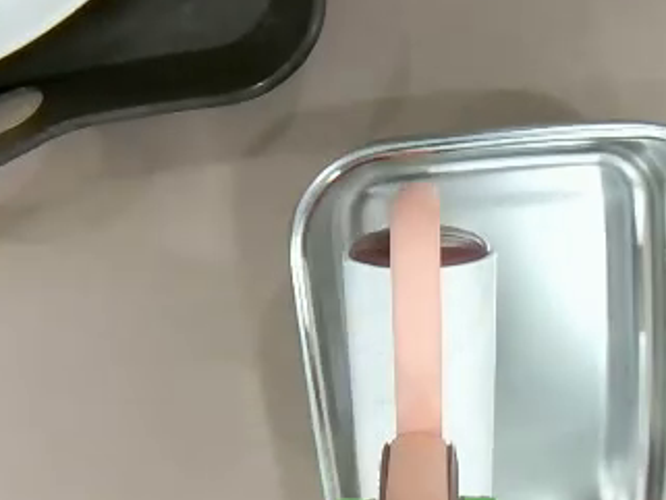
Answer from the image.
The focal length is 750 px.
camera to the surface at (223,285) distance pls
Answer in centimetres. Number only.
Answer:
26.9
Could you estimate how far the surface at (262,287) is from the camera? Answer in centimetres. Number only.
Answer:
26.8
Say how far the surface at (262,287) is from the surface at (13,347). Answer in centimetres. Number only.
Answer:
10.6
